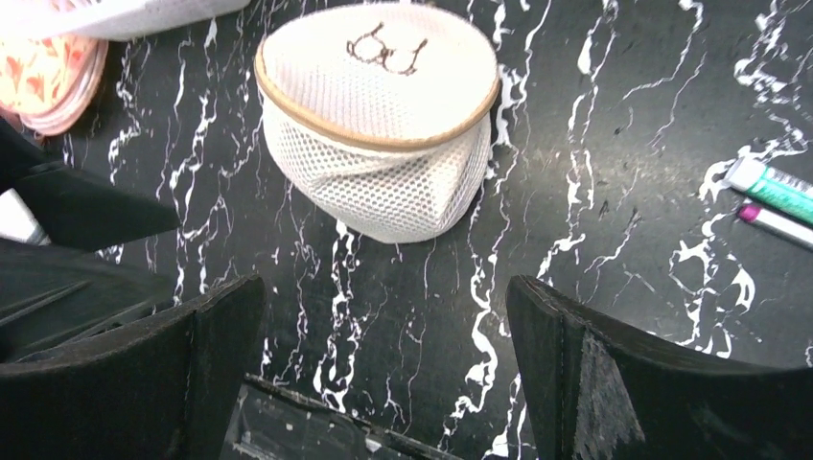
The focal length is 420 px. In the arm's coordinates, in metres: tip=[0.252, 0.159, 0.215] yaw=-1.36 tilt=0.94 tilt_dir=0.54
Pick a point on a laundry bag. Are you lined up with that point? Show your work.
Laundry bag: pixel (377, 71)
Spot straight below the gripper: (492, 252)
Offset right in the picture ≈ -0.059 m
Offset up in the picture ≈ 0.125 m
Picture right, in the arm's axes = (cos(yaw), sin(yaw)) = (cos(-1.36), sin(-1.36)) = (0.209, -0.978)
Picture up, in the arm's axes = (-sin(yaw), cos(yaw)) = (0.978, 0.209)
Move = offset right × picture right + offset up × picture up = -0.059 × (0.209, -0.978) + 0.125 × (0.978, 0.209) = (0.110, 0.084) m
Goal = tip + move = (0.252, 0.159) + (0.110, 0.084) = (0.362, 0.243) m
Distance to move = √(0.110² + 0.084²) = 0.138 m
Lined up (within 0.02 m)? 0.138 ≥ 0.02, so no
